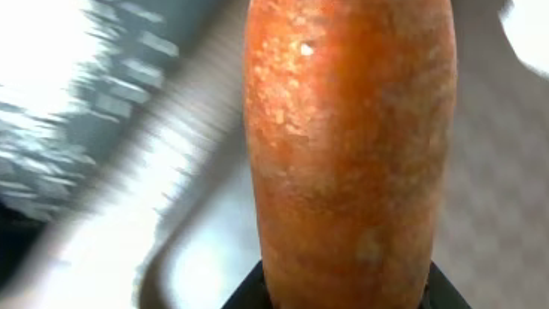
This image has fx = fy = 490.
**Question:** Depth of point column 337, row 282 from the viewer in millimetres?
**Answer:** about 67 mm

**Question:** Which one is more distant from the lens: point column 513, row 84 or point column 504, row 297?
**Answer:** point column 504, row 297

**Question:** Is point column 475, row 182 less than 100 mm out from the lens?
**Answer:** no

